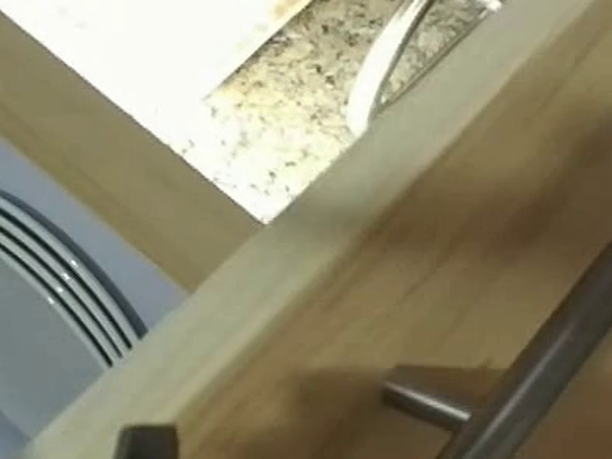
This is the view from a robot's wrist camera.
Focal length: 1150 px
How far away from the viewer does the spot at (54, 107) sit?
(A) 1.074 meters
(B) 0.668 meters
=> (B)
How far does the spot at (33, 118) lie from the point of view of this shot?
(A) 1.255 meters
(B) 0.662 meters
=> (B)
Roughly how far is the spot at (207, 77) from the spot at (33, 118) in the actual scene?
(A) 0.202 meters
(B) 0.748 meters
(C) 0.388 meters
(D) 1.442 meters
=> (C)
Please tell me whether the spot at (301, 82) or the spot at (573, 148) is farther from the camera.
(A) the spot at (301, 82)
(B) the spot at (573, 148)
=> (A)
What's the z-distance of the spot at (152, 105) from the camera?
(A) 4.309 meters
(B) 1.031 meters
(C) 2.108 meters
=> (B)
How far into the scene is the spot at (207, 77), counting from the camera?
(A) 0.705 meters
(B) 1.038 meters
=> (B)
